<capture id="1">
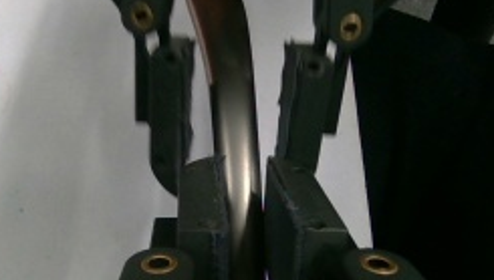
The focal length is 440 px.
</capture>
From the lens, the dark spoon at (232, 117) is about 11 centimeters away.
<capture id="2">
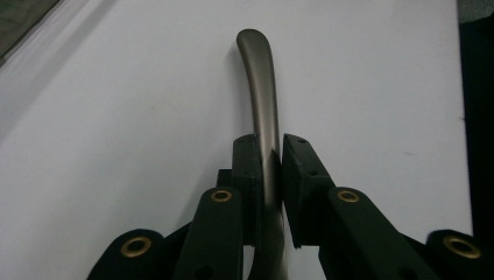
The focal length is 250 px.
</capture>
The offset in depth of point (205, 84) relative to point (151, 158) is 2 centimeters.
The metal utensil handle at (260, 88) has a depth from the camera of 11 centimeters.
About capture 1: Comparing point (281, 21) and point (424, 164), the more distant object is point (424, 164).
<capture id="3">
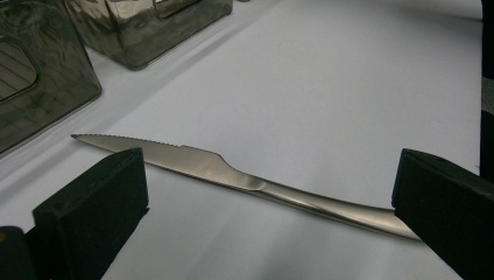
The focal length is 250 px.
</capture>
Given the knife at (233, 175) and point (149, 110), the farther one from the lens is point (149, 110).
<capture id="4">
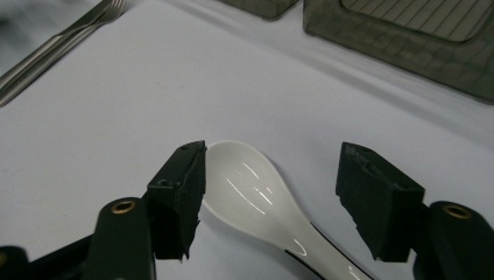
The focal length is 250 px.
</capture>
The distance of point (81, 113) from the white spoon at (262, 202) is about 17 centimeters.
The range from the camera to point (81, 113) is 21 centimeters.
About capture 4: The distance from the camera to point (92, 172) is 18 centimeters.
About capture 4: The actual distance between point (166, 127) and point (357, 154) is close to 14 centimeters.
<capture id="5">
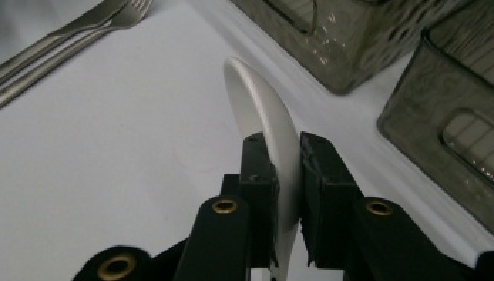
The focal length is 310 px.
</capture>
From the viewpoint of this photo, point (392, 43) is 20 centimeters away.
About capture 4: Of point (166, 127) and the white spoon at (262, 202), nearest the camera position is the white spoon at (262, 202).
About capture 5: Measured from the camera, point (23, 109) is 23 centimeters away.
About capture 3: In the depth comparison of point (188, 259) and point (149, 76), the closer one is point (188, 259).
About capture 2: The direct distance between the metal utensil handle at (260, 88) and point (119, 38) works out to 11 centimeters.
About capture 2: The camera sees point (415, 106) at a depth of 15 centimeters.
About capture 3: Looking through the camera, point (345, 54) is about 26 centimeters away.
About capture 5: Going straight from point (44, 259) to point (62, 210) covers 3 centimeters.
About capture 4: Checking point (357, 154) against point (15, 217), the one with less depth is point (357, 154).
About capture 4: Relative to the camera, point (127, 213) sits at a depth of 6 centimeters.
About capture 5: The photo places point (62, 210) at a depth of 19 centimeters.
